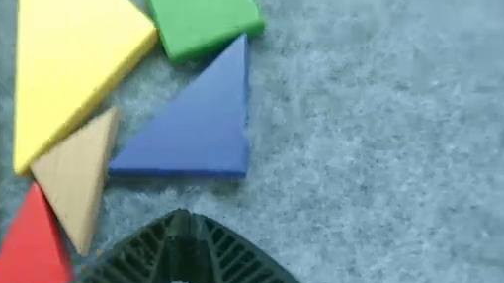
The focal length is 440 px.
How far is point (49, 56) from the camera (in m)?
0.152
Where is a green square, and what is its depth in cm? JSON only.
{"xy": [202, 2], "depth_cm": 15.3}
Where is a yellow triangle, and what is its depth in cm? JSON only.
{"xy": [83, 35], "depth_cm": 15.3}
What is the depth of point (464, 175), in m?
0.149
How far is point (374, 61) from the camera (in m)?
0.157
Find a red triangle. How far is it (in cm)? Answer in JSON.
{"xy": [31, 269], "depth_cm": 14.1}
